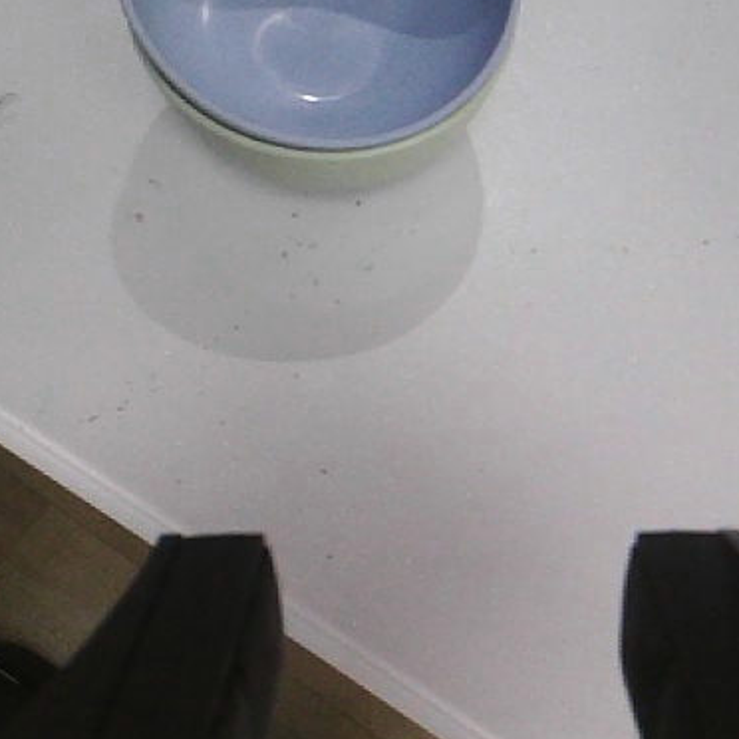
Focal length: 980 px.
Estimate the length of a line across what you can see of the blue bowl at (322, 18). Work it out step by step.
Physical span ≈ 12.6 cm
Opposite edges: (130, 19), (511, 19)
Span in pixels = 511 - 130 = 381 px
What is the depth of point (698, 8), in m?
0.428
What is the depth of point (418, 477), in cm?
33.6
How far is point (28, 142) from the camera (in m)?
0.375
